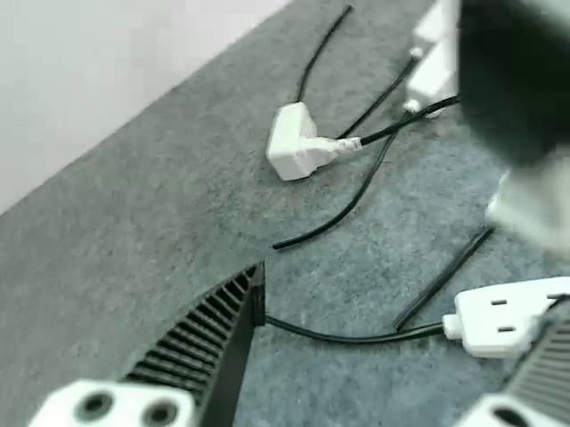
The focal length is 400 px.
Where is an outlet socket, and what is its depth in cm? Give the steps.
Location: (503, 321)
Endpoints: (504, 284), (512, 351)
Span in the image = sqrt((512 - 504)^2 + (351 - 284)^2) = 67 px
Physical span: about 2.8 cm
Distance = focal length * physical span / span in the image = 400 * 2.8 / 67 = 16.7 cm
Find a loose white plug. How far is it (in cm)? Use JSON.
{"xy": [293, 153], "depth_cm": 25.4}
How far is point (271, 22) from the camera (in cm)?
39.3
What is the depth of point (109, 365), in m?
0.28
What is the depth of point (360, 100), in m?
0.29
